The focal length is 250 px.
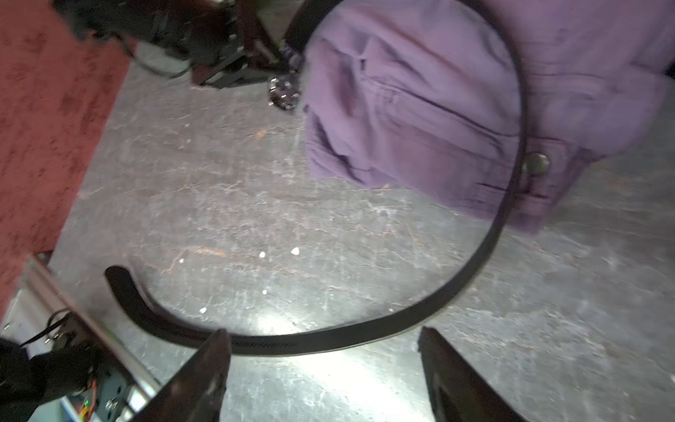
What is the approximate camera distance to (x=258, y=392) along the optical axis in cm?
30.5

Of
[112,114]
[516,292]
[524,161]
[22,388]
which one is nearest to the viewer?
[524,161]

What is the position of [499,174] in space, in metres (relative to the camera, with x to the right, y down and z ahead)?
(0.145, -0.032, 0.236)

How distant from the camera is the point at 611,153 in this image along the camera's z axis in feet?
0.698

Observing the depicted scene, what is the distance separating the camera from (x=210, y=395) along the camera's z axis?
0.082 m

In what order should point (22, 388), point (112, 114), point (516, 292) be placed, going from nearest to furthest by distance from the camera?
1. point (516, 292)
2. point (22, 388)
3. point (112, 114)

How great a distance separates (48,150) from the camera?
49.5 cm

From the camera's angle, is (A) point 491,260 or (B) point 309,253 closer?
(A) point 491,260

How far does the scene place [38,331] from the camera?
0.464 metres

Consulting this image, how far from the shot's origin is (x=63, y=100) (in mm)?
490

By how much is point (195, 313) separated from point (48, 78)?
54.3 centimetres

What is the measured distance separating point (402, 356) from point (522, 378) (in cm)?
9.9

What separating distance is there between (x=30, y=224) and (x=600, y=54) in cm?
91.9

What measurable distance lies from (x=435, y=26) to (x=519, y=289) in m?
0.235

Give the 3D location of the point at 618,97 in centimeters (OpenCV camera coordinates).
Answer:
(19.6, -7.4, 18.7)

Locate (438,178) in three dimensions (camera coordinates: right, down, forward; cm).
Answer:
(9.5, -2.9, 24.4)

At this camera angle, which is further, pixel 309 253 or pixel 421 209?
pixel 309 253

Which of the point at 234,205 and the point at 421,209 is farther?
the point at 234,205

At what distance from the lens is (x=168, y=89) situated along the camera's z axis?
458 mm

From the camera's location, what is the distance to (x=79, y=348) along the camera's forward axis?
0.385 m

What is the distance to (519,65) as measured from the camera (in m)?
0.209

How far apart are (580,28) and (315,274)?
309 mm

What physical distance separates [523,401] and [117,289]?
0.540 meters
